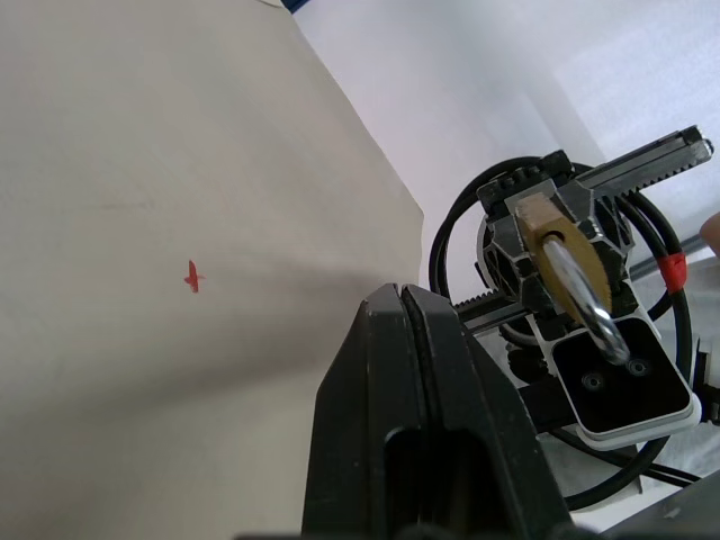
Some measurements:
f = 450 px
the spot at (630, 207) camera range = 0.169 m
estimated depth of the spot at (549, 385) = 0.176 m
the spot at (576, 426) z-depth = 0.172 m
camera-to-spot at (213, 183) distance = 0.248 m
the spot at (626, 56) distance from lens = 0.813 m
